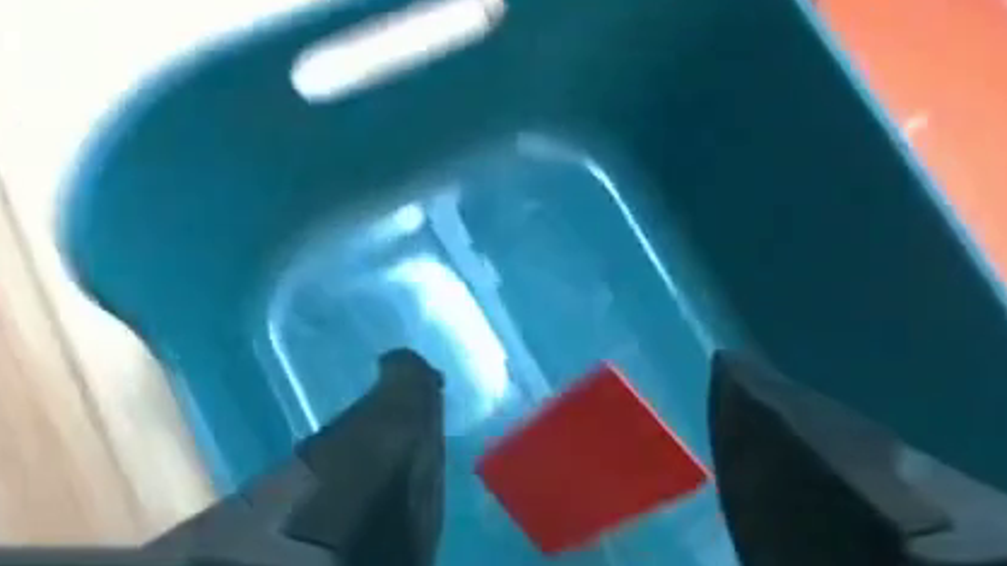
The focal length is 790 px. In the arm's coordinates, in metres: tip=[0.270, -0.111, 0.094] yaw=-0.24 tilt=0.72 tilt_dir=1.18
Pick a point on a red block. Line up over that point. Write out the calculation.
Red block: at (593, 461)
Where the gripper would land: (499, 454)
Offset right in the picture ≈ 0.017 m
Offset up in the picture ≈ -0.003 m
Picture right, in the arm's axes = (cos(yaw), sin(yaw)) = (cos(-0.24), sin(-0.24)) = (0.971, -0.238)
Picture up, in the arm's axes = (-sin(yaw), cos(yaw)) = (0.238, 0.971)
Move = offset right × picture right + offset up × picture up = 0.017 × (0.971, -0.238) + (-0.003) × (0.238, 0.971) = (0.016, -0.007) m
New position = tip + move = (0.270, -0.111) + (0.016, -0.007) = (0.286, -0.118) m
Length of the move = √(0.016² + (-0.007)²) = 0.017 m
Lined up before the move (within 0.02 m)? 0.017 < 0.02, so yes
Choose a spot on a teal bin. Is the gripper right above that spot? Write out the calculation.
Teal bin: at (620, 189)
Where the gripper would land: (499, 454)
Offset right in the picture ≈ 0.035 m
Offset up in the picture ≈ 0.075 m
Picture right, in the arm's axes = (cos(yaw), sin(yaw)) = (cos(-0.24), sin(-0.24)) = (0.971, -0.238)
Picture up, in the arm's axes = (-sin(yaw), cos(yaw)) = (0.238, 0.971)
Move = offset right × picture right + offset up × picture up = 0.035 × (0.971, -0.238) + 0.075 × (0.238, 0.971) = (0.052, 0.064) m
New position = tip + move = (0.270, -0.111) + (0.052, 0.064) = (0.322, -0.047) m
Length of the move = √(0.052² + 0.064²) = 0.082 m
Lined up (within 0.02 m)? 0.082 ≥ 0.02, so no
